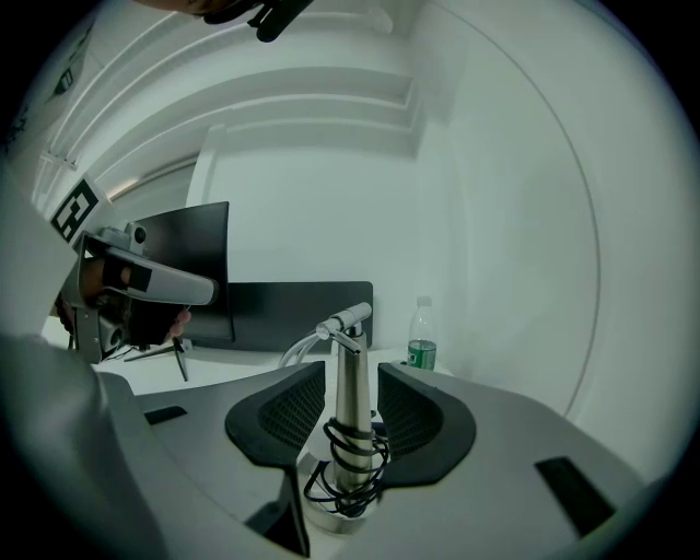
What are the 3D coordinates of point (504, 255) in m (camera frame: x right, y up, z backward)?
(0.417, 0.063, -0.354)

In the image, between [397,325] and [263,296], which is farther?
[397,325]

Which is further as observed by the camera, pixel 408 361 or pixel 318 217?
pixel 318 217

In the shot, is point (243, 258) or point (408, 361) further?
point (243, 258)

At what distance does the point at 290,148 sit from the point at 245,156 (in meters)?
0.197

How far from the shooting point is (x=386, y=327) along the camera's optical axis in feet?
1.994

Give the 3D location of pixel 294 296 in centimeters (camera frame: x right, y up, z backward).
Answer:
(-17.9, -5.9, -50.8)

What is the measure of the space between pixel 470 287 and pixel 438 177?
0.426m

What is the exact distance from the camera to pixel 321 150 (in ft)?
1.896

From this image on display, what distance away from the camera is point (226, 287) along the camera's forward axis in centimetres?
35.5

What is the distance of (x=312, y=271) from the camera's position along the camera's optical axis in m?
0.573

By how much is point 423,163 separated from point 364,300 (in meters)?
0.626

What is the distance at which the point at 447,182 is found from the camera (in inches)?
20.10

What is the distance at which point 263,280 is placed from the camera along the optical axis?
548 millimetres

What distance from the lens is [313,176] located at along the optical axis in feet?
1.883

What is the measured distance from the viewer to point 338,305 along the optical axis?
20.95 inches

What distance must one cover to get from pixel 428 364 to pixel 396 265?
0.387m

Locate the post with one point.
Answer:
(350, 405)
